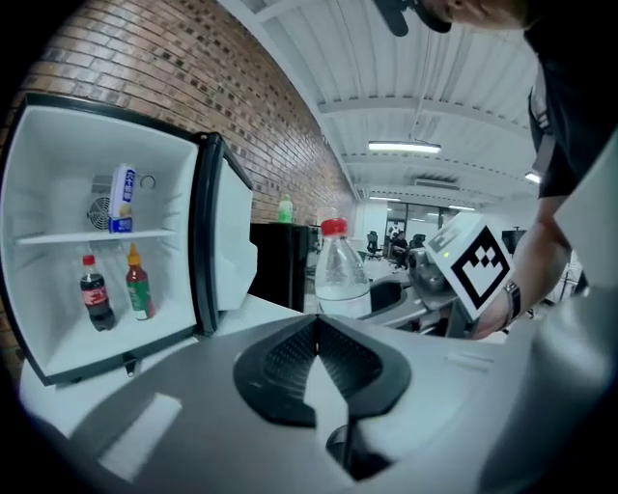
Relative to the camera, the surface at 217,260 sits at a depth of 30 centimetres.
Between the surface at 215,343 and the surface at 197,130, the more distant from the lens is the surface at 197,130.
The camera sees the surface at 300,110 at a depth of 121 centimetres.
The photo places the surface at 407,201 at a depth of 437 centimetres.
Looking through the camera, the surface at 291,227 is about 74 centimetres away.
